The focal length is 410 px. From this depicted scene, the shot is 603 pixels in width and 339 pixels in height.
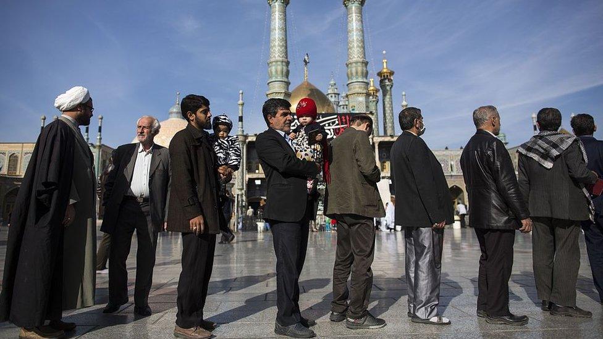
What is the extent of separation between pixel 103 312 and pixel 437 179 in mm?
2637

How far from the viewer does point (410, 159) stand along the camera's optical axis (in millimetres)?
2932

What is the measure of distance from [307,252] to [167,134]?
41.7 metres

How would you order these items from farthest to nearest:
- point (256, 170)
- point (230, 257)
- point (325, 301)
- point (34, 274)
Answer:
point (256, 170) → point (230, 257) → point (325, 301) → point (34, 274)

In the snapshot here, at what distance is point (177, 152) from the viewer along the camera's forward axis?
2547mm

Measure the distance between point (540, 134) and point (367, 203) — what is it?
1674mm

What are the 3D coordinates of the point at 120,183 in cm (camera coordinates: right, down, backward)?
(-147, 11, -330)

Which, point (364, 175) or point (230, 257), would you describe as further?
point (230, 257)

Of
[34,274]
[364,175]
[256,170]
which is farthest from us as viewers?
[256,170]

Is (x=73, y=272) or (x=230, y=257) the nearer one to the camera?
(x=73, y=272)

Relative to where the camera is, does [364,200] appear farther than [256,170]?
No

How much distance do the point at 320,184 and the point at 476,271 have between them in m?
17.8

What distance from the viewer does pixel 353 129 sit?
2.99m

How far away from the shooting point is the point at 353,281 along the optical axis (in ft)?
9.07

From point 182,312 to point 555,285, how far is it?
8.58 feet

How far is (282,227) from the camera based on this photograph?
8.48 ft

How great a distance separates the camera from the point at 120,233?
3262 millimetres

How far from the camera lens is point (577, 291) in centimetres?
367

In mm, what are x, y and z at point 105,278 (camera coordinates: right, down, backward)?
(-2206, 1234, -4605)

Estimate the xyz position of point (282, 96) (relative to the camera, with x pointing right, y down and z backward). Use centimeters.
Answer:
(-133, -504, -2797)

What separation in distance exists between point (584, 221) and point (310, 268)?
10.7 ft

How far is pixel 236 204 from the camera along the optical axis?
80.5ft

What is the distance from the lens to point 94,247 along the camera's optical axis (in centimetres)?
273
